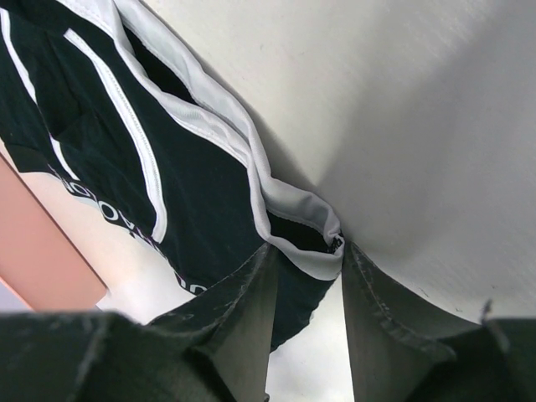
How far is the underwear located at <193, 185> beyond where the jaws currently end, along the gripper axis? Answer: 1.5 inches or so.
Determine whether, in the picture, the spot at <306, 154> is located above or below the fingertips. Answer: The spot at <306, 154> appears above the fingertips in the picture.
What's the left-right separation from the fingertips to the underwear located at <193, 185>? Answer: 2.2 inches left, more or less.
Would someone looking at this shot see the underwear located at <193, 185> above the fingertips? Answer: Yes.
